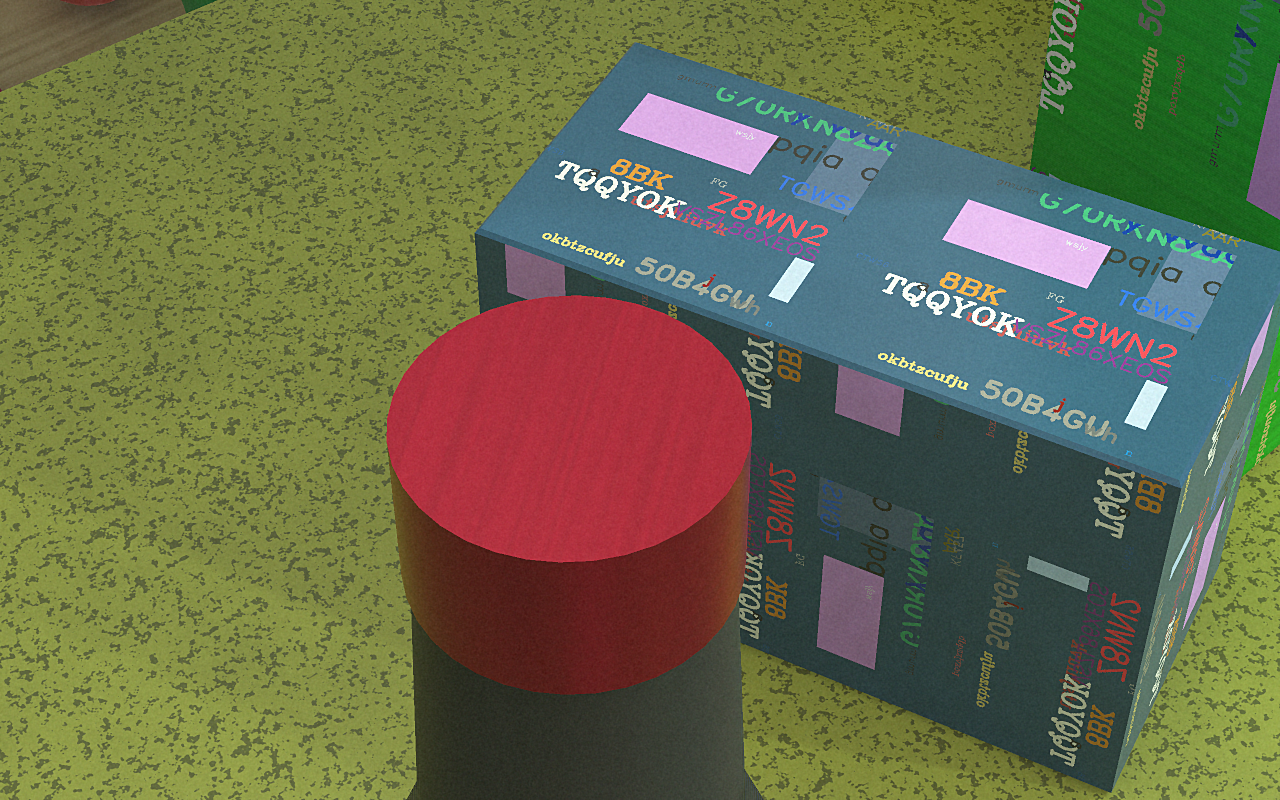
Which of these is closer to the viewer: the box located at [926, 391] or point [1121, 164]?
1: the box located at [926, 391]
2: point [1121, 164]
1
I need to know if point [613, 159] is closer than 10 inches to the camera.
1: Yes
2: No
2
Based on this photo, what's the distance between the box located at [926, 391] and point [1121, 164]?
1: 7 inches
2: 4 inches
3: 13 inches
2
What's the camera's distance to point [870, 266]?
1: 34 inches
2: 17 inches
2
